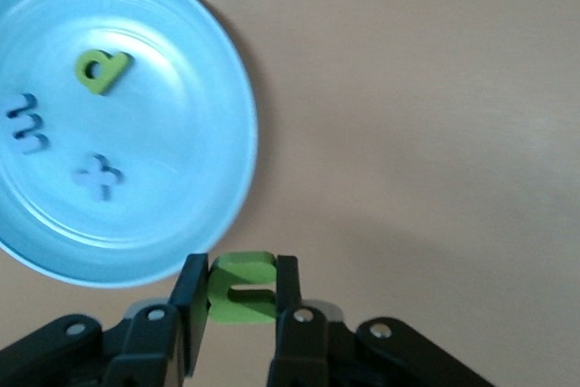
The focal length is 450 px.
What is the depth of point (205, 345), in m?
0.31
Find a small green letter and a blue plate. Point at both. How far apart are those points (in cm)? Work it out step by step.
Small green letter: pixel (98, 70), depth ≈ 27.8 cm
Blue plate: pixel (96, 119), depth ≈ 28.5 cm
Difference across the image ≈ 3.1 cm
Depth difference = 28.5 - 27.8 = 0.7 cm
Straight-line distance = √(difference across the image² + depth difference²) = √(3.1² + 0.7²) = 3.2 cm
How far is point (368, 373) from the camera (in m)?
0.10
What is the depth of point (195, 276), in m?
0.14
